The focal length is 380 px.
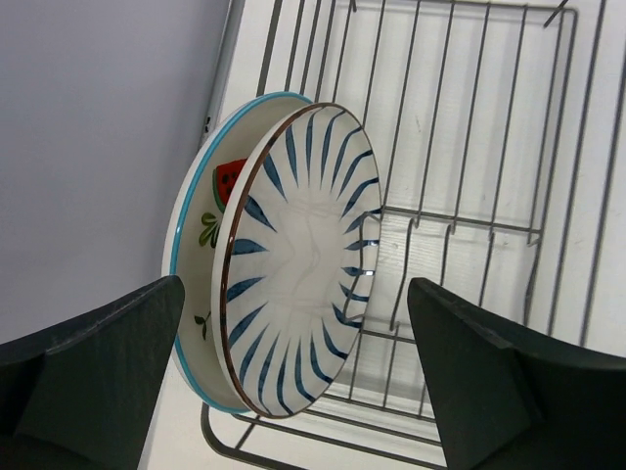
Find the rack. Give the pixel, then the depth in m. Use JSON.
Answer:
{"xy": [460, 221], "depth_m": 0.344}

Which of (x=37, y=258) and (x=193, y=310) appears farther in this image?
(x=37, y=258)

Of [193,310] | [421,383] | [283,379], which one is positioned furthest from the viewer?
[421,383]

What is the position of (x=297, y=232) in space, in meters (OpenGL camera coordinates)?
(-0.007, 0.005, -0.238)

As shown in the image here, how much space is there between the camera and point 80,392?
8.4 centimetres

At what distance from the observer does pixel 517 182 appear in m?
0.339

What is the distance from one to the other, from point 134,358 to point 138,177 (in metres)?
0.259

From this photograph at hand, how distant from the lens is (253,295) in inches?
8.18

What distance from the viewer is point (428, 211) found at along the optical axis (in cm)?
34.7

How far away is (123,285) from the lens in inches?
13.50

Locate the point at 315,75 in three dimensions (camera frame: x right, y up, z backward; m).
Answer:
(0.006, 0.160, -0.370)

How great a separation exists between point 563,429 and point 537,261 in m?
0.315

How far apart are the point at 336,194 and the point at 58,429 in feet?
0.727

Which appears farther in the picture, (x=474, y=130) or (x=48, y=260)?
(x=474, y=130)

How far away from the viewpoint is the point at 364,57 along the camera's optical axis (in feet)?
1.193

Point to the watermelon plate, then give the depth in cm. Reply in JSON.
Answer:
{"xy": [210, 196], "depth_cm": 18.1}

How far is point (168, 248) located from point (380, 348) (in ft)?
0.780

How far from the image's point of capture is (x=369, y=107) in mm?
360

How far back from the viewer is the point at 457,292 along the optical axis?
0.341 metres
